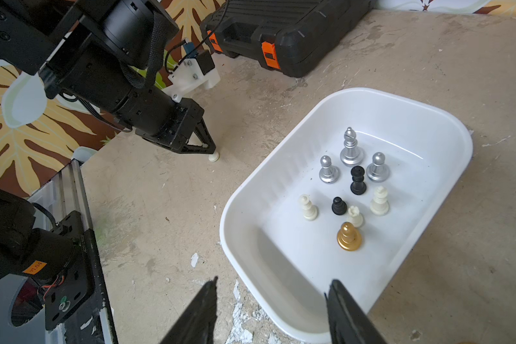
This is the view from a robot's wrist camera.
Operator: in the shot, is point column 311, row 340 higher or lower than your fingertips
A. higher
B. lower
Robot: B
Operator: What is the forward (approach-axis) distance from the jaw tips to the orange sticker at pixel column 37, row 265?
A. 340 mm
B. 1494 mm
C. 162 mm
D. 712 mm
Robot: C
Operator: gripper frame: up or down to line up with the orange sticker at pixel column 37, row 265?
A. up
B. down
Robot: B
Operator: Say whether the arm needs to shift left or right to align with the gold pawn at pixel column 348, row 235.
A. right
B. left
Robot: A
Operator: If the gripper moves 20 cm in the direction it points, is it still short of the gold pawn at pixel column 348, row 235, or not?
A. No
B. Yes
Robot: A
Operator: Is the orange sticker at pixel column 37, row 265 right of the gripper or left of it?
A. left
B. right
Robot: A
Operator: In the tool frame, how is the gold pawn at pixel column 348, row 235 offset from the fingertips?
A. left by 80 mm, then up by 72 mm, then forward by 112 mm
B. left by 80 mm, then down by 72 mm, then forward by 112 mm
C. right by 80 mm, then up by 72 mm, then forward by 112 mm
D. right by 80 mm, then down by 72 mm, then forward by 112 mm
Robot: D
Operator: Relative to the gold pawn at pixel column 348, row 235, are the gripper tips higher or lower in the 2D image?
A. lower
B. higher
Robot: A
